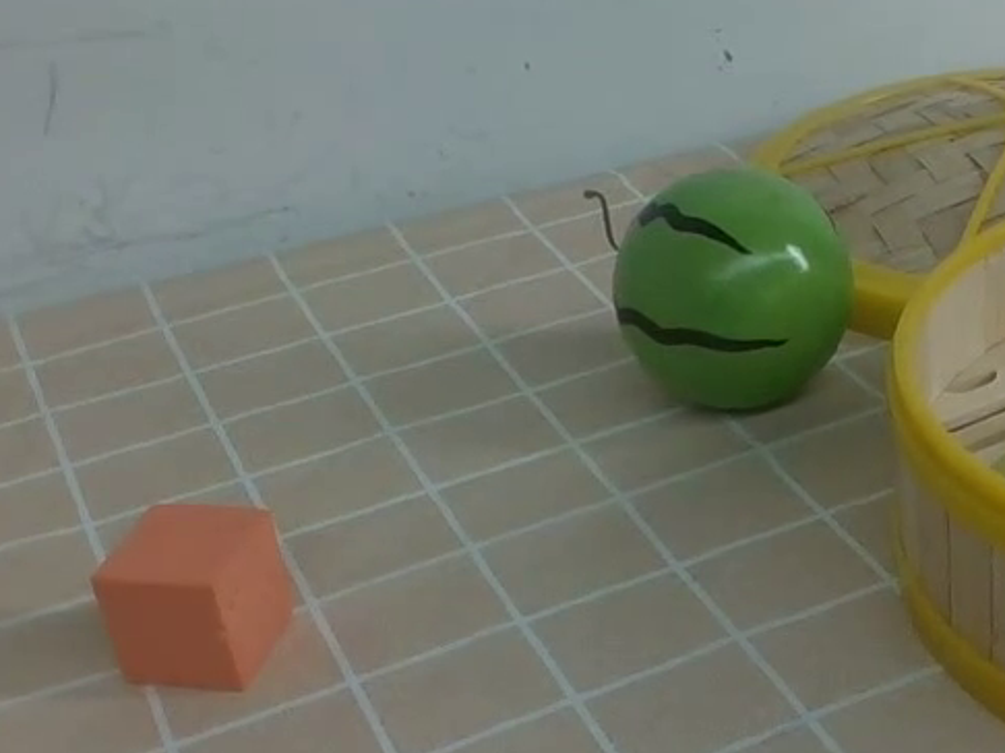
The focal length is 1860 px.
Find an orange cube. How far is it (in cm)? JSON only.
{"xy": [195, 578], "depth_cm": 47.9}
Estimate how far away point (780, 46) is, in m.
0.794
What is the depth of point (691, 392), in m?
0.586
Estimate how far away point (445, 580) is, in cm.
53.4
